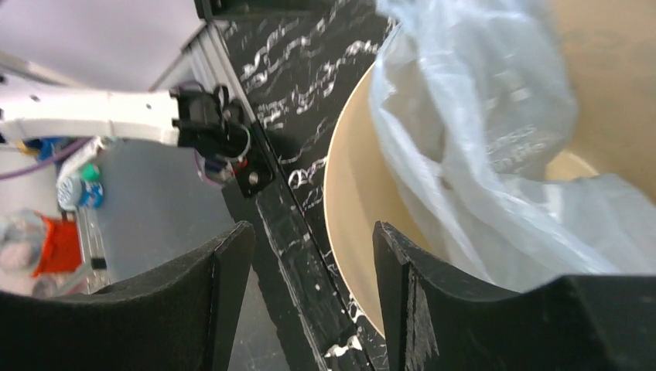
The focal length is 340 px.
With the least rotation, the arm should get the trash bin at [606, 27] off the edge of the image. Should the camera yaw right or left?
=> left
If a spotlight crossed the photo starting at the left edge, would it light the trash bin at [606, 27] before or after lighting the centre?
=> after
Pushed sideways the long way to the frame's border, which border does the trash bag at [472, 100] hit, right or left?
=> left
